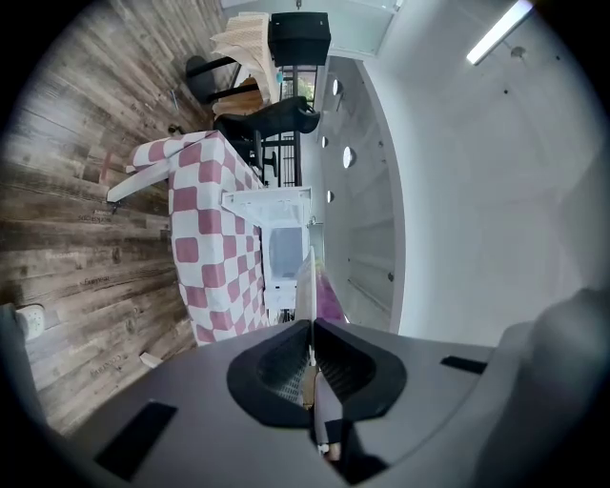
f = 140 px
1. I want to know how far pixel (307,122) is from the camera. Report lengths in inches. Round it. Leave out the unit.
35
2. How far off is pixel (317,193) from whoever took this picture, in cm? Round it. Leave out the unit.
563
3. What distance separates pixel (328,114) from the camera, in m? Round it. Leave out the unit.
4.27
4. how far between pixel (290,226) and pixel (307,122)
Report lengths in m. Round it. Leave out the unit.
0.84
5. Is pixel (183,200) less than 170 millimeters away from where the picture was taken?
Nope.
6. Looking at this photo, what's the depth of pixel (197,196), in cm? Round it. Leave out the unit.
32
